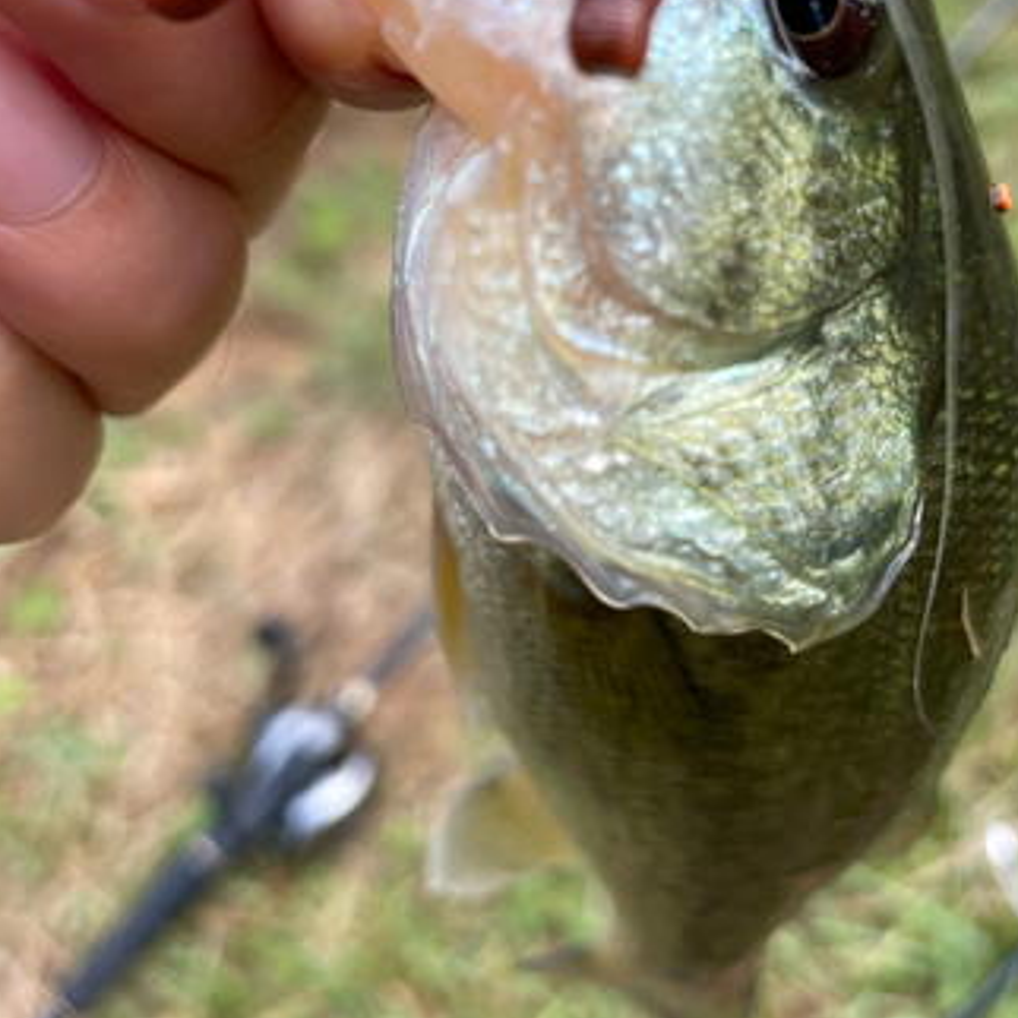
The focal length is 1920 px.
sensor-to-fishing reel distance ... 33.1 inches
distance camera to the spot at pixel (637, 324) ... 15.5 inches
the spot at pixel (343, 861) ↔ the fishing reel at pixel (295, 757) distance ... 2.5 inches
the spot at pixel (662, 782) depth value ... 18.9 inches
the spot at pixel (343, 861) distance to camera ... 34.2 inches
range the spot at pixel (637, 324) to the spot at pixel (662, 782) ... 5.6 inches
depth to the spot at pixel (772, 725) ... 17.9 inches
